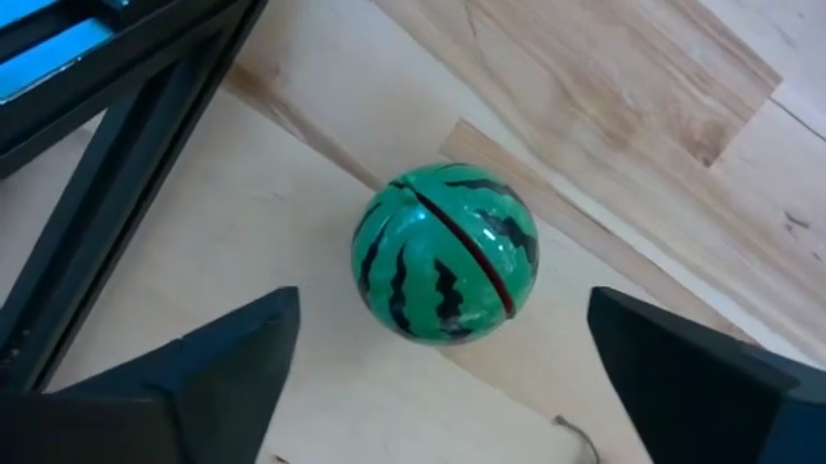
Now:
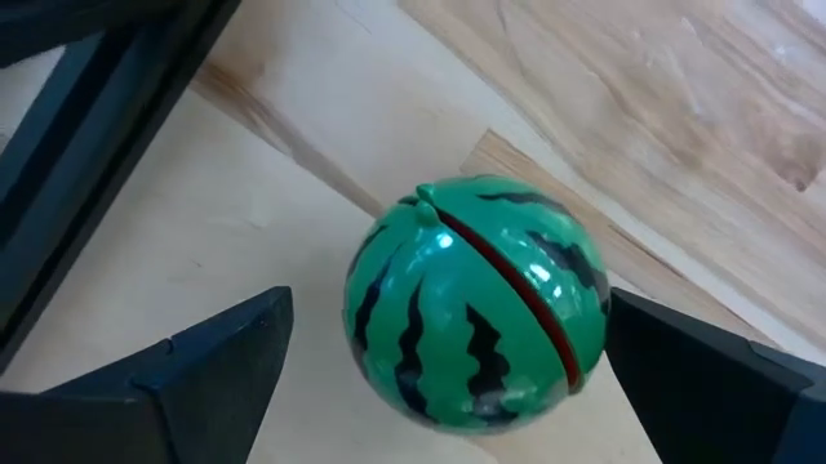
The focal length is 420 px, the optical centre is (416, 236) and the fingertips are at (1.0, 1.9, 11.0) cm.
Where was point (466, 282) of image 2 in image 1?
[435, 242]
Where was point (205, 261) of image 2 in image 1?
[239, 221]
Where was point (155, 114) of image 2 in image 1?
[195, 113]
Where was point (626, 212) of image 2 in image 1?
[569, 183]
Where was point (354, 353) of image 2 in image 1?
[359, 290]
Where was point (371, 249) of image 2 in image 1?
[370, 219]
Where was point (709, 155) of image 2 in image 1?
[636, 138]
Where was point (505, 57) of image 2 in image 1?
[474, 59]
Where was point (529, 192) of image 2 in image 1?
[483, 179]
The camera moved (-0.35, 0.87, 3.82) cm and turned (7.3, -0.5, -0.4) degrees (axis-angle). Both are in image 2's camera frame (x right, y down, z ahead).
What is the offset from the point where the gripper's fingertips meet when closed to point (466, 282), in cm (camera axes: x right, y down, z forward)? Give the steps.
Match in image 1: (435, 242)
Lens distortion: small
With the camera's turn undone = (435, 242) rotated by (-7.3, 0.5, 0.4) degrees = (439, 296)
Shift in x = 439 - 466 = -27 px
Pixels from centre = 439 - 416 = 23 px
Depth = (focal length * move right - pixels from centre * move ahead) / shift = (420 * (-0.35) - 23 * 3.82) / (-27) = (-147 - 87.86) / (-27) = -234.86 / (-27) = 8.7 cm
Right of the camera = (x - centre x) * depth / focal length = (466 - 416) * 8.7 / 420 = 1.0 cm
Down from the camera = (y - centre y) * depth / focal length = (282 - 236) * 8.7 / 420 = 1.0 cm
From the fingertips = (right, down, depth) - fingertips = (1.0, 1.0, 8.7) - (1.0, 1.9, 11.0) = (0.0, -0.9, -2.3) cm
Between the fingers? maybe
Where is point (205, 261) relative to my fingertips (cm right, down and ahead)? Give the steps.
Match in image 1: (239, 221)
Lens distortion: small
With the camera's turn undone = (239, 221) rotated by (-7.3, 0.5, 0.4) degrees = (243, 273)
Shift in x = 243 - 205 = 38 px
Pixels from centre = 243 - 416 = -173 px
Depth = (focal length * move right - pixels from centre * move ahead) / shift = (420 * (-0.35) - (-173) * 3.82) / 38 = (-147 - (-660.86)) / 38 = 513.86 / 38 = 13.5 cm
Right of the camera = (x - centre x) * depth / focal length = (205 - 416) * 13.5 / 420 = -6.8 cm
Down from the camera = (y - centre y) * depth / focal length = (261 - 236) * 13.5 / 420 = 0.8 cm
From the fingertips = (right, down, depth) - fingertips = (-6.8, 0.8, 13.5) - (1.0, 1.9, 11.0) = (-7.8, -1.1, 2.5) cm
Between the fingers? no
